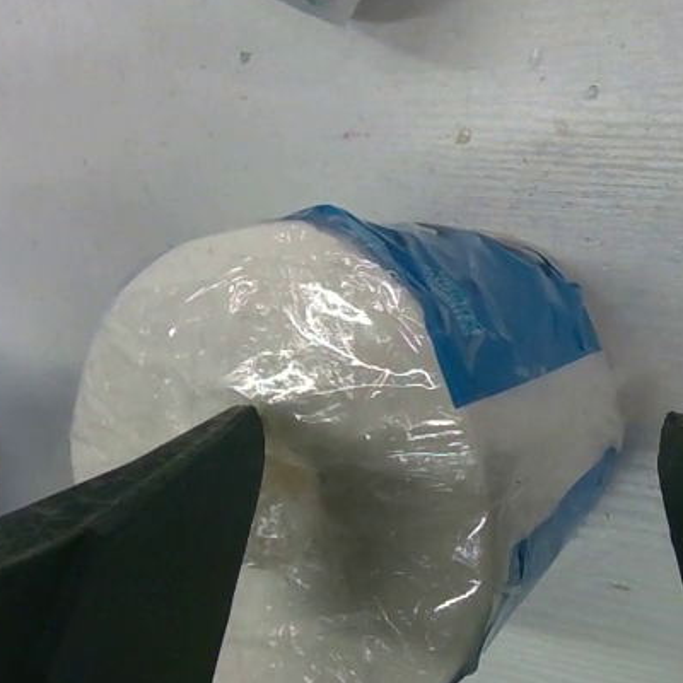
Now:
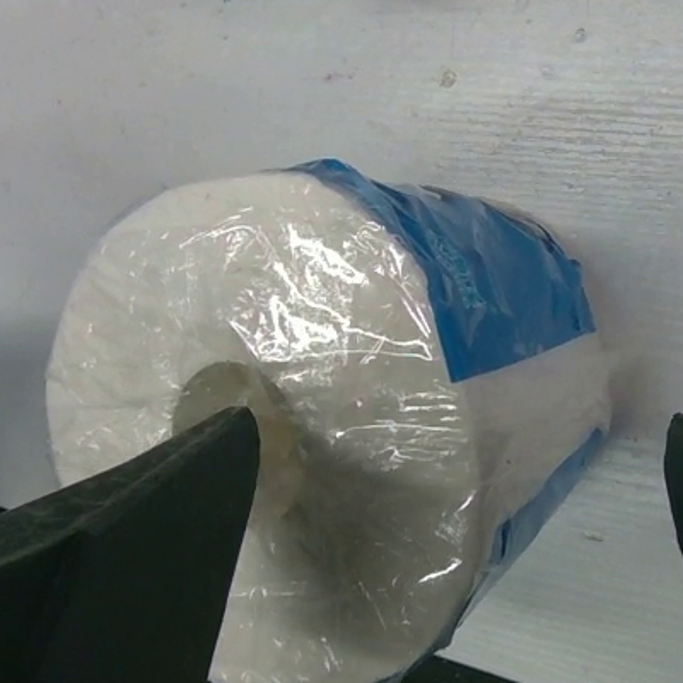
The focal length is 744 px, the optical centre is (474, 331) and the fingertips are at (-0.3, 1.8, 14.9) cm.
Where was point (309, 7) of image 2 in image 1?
[326, 67]
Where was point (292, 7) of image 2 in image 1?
[309, 67]
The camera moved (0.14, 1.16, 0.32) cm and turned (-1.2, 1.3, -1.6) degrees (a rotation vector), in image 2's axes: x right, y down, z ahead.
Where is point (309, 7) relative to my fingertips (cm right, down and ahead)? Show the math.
Match in image 1: (326, 67)
Lens distortion: small
With the camera's turn undone = (326, 67) rotated by (1.2, -1.3, 1.6) degrees = (315, 44)
Shift in y = 44 - 7 = 37 px
Pixels from centre = 44 - 331 = -287 px
Depth = (focal length * move down - pixels from centre * move ahead) / shift = (744 * 1.16 - (-287) * 0.32) / 37 = (863.04 - (-91.84)) / 37 = 954.88 / 37 = 25.8 cm
Right of the camera = (x - centre x) * depth / focal length = (309 - 474) * 25.8 / 744 = -5.7 cm
Down from the camera = (y - centre y) * depth / focal length = (7 - 331) * 25.8 / 744 = -11.2 cm
From the fingertips = (right, down, depth) - fingertips = (-5.7, -11.2, 25.8) - (-0.3, 1.8, 14.9) = (-5.4, -13.0, 10.9) cm
Between the fingers? no
